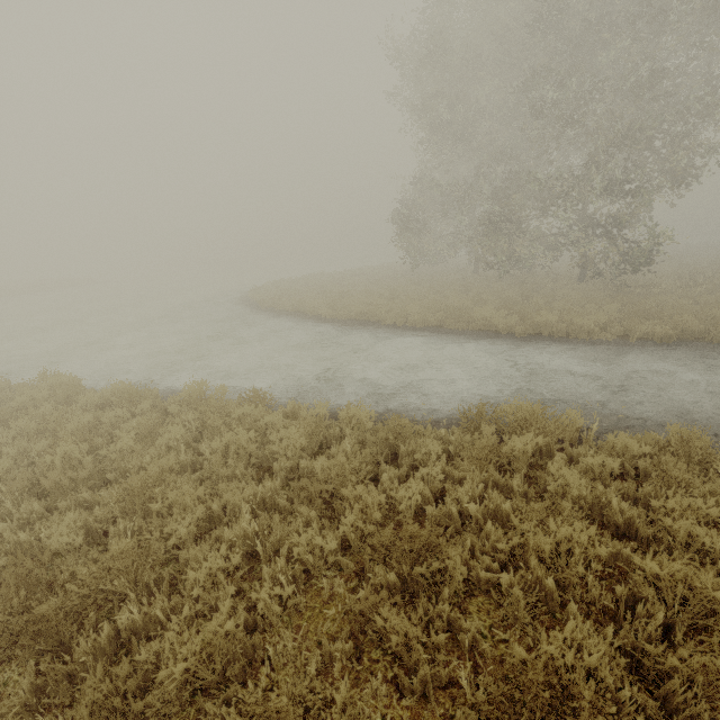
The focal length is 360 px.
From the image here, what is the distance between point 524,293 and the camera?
16.8 metres

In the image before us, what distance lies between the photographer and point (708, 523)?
410 centimetres

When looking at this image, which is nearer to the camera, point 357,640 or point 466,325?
point 357,640

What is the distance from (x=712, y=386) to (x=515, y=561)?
7.38 meters

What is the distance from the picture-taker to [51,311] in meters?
25.2

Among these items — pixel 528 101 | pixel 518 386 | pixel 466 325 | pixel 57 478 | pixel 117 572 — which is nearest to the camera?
pixel 117 572

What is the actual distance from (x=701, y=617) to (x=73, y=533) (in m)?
6.24

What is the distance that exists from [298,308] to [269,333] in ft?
13.4

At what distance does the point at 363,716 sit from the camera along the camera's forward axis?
8.70 ft

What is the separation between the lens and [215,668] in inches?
118

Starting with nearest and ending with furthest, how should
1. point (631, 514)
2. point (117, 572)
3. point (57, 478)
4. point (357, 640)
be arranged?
point (357, 640), point (117, 572), point (631, 514), point (57, 478)

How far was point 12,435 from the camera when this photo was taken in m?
6.41

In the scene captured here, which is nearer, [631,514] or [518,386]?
[631,514]

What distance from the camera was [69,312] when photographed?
24.3 meters

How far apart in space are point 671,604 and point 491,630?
1.49 m

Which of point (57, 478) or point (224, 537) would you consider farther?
point (57, 478)

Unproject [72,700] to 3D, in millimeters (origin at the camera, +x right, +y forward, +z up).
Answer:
(-2271, 2844, -2688)

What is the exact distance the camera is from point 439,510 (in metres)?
4.31

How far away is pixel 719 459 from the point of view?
5.19 m

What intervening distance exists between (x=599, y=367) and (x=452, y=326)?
5.07m

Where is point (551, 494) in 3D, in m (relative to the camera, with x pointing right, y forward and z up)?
(2.44, 4.57, -1.71)
